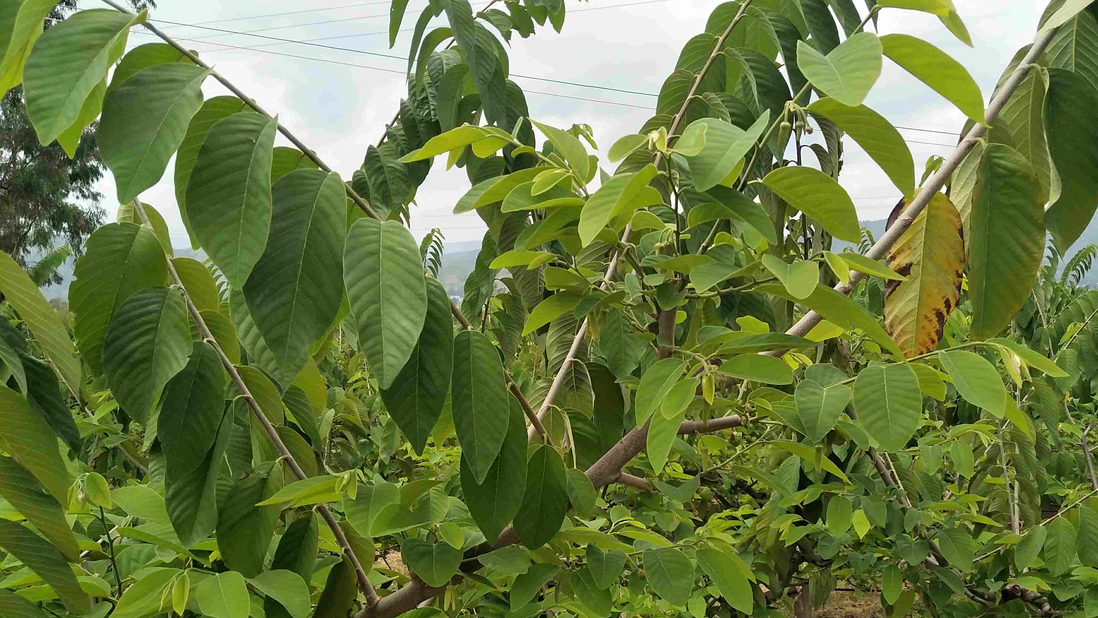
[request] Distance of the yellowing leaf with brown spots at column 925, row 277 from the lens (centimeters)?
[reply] 96.7
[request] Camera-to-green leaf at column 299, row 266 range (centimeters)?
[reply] 87.9
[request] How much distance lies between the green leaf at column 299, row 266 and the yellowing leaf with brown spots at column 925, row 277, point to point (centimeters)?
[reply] 52.4
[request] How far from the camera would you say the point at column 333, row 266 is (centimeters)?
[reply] 88.6
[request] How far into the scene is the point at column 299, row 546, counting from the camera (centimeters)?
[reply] 109.4
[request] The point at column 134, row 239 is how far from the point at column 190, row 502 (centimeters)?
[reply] 23.6
